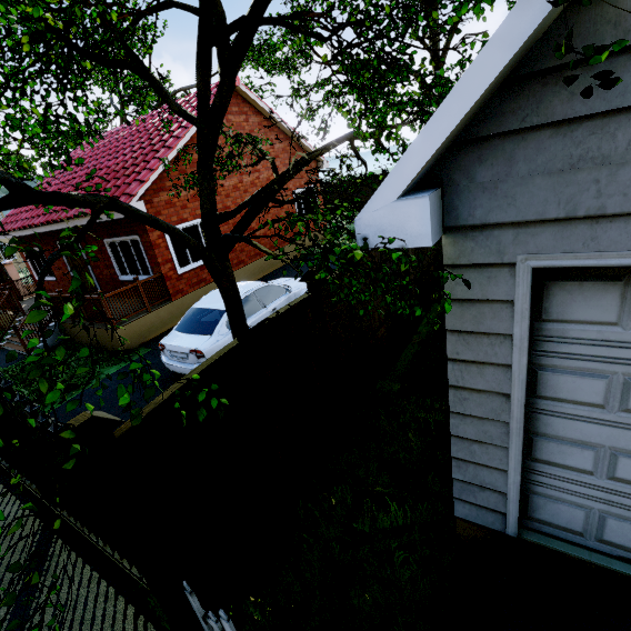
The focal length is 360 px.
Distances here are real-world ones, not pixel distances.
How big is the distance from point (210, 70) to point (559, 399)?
3844mm

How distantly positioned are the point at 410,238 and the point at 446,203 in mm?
350

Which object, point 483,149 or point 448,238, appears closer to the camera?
point 483,149

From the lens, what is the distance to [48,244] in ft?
44.6

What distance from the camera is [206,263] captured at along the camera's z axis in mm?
3634

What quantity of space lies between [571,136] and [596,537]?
304 cm

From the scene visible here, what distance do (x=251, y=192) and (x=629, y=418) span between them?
1316 cm

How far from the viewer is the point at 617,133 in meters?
1.82

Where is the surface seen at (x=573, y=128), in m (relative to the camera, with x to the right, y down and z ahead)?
(1.32, -0.96, 1.89)

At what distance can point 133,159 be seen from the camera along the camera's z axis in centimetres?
1108

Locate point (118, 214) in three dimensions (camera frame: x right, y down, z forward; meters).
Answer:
(-5.34, -2.71, 9.35)

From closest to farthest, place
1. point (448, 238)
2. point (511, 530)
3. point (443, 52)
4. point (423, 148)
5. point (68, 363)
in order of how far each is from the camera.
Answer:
point (423, 148) → point (448, 238) → point (511, 530) → point (68, 363) → point (443, 52)

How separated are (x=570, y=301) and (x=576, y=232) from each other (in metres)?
0.49

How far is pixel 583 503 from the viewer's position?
2876 millimetres

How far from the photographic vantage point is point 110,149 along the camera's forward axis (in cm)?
1343

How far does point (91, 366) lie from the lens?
4.95 ft

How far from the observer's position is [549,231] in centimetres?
212

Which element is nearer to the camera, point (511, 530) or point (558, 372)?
point (558, 372)

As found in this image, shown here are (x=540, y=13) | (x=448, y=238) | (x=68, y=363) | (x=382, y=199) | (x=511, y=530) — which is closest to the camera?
(x=540, y=13)

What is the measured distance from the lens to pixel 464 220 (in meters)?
2.30

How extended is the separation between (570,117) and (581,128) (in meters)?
0.08

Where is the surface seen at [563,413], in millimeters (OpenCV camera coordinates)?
(1786, 711, 2652)

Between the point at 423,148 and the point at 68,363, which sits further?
the point at 68,363
